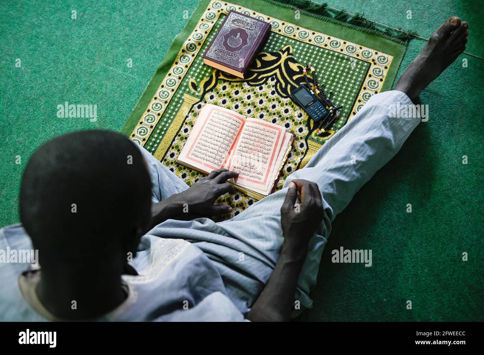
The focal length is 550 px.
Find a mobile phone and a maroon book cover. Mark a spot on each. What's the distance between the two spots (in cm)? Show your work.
Mobile phone: at (309, 103), depth ≈ 152.4 cm
Maroon book cover: at (237, 41), depth ≈ 159.1 cm
Difference across the image ≈ 27.4 cm
Depth difference = 159.1 − 152.4 = 6.7 cm
Total distance = √(difference across the image² + depth difference²) = √(27.4² + 6.7²) = 28.2 cm
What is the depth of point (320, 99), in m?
1.527
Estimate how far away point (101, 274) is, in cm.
94.0
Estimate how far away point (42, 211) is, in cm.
90.0
